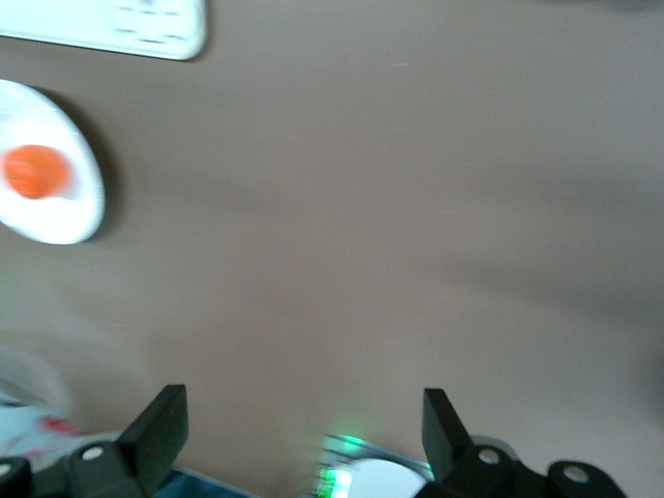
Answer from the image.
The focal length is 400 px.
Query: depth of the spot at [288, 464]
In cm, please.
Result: 73 centimetres
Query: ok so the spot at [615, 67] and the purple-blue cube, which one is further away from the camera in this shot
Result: The camera can't see the purple-blue cube from here.
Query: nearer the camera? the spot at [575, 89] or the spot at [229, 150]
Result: The spot at [575, 89]
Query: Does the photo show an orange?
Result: Yep
